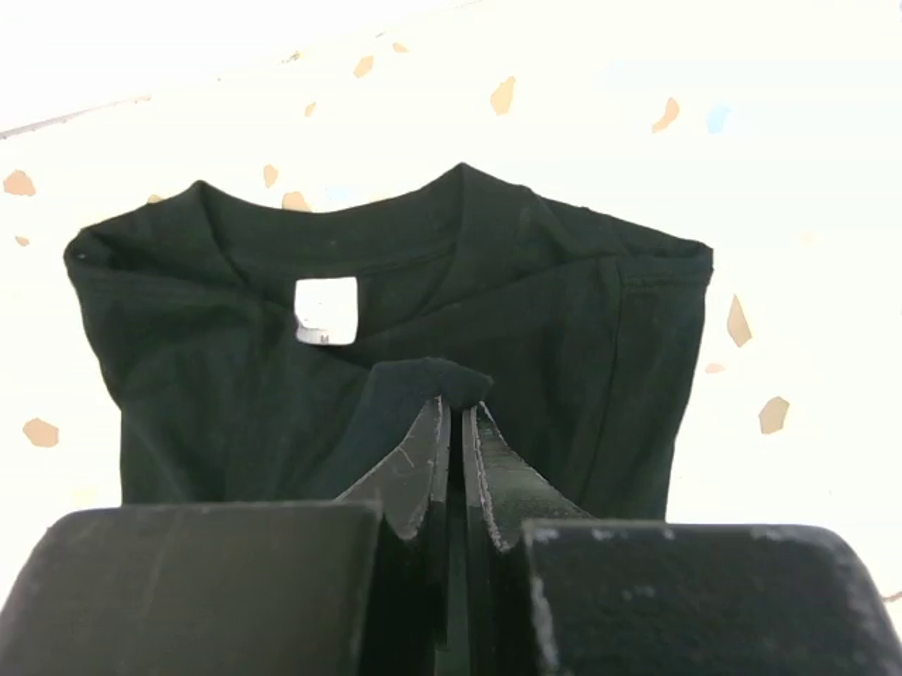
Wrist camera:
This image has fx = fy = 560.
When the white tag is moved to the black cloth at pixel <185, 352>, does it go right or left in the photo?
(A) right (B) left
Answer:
(B)
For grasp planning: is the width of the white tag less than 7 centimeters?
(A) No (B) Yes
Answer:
(B)
